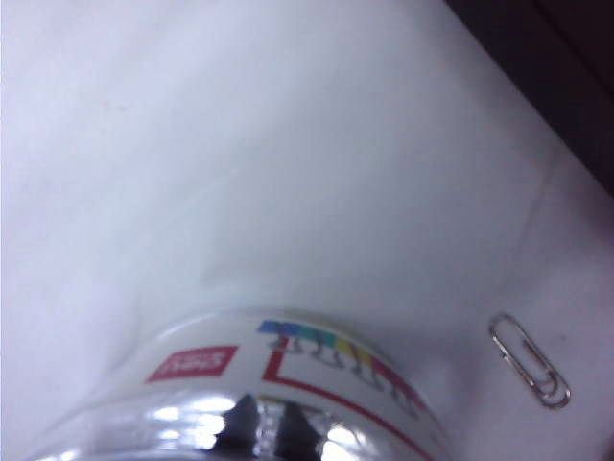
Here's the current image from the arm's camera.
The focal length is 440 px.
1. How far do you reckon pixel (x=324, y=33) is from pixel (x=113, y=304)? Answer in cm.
8.6 centimetres
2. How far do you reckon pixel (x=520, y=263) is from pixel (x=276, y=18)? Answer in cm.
8.2 centimetres
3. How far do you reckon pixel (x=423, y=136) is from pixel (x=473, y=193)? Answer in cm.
1.8 centimetres
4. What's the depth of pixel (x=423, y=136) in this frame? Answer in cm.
10.4 centimetres
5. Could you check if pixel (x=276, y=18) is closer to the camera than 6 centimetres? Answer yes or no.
No
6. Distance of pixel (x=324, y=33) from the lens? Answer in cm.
10.2 centimetres
